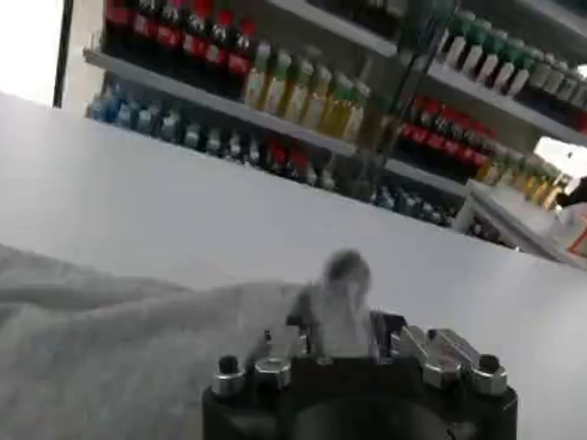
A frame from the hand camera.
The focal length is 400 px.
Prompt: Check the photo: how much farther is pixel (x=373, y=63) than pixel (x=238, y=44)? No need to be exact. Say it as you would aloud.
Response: Thirty-seven centimetres

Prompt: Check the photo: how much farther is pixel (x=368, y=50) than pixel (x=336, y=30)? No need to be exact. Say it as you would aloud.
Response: Thirty-three centimetres

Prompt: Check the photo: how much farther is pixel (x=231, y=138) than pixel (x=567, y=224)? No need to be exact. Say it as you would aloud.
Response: Forty-nine centimetres

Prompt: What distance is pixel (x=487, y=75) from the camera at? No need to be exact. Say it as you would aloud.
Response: One hundred forty centimetres

